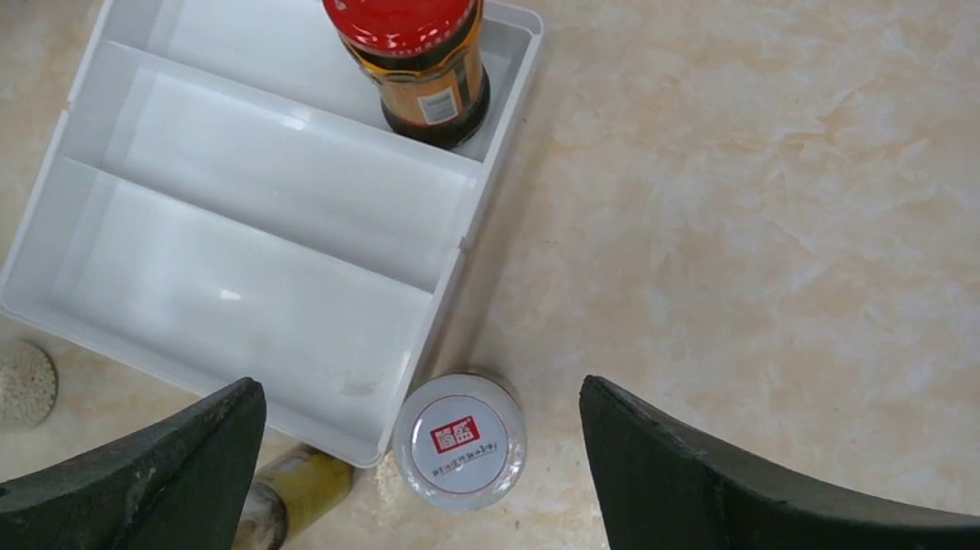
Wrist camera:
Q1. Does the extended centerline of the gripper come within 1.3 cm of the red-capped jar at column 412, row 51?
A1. No

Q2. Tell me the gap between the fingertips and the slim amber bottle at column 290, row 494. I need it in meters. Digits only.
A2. 0.147

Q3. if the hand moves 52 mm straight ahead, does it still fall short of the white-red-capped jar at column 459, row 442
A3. No

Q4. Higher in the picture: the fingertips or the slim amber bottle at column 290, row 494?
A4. The fingertips

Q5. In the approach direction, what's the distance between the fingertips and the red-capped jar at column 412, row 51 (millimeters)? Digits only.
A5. 143

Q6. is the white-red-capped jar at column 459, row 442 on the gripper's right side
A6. Yes

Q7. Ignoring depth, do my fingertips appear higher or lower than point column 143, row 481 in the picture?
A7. Higher

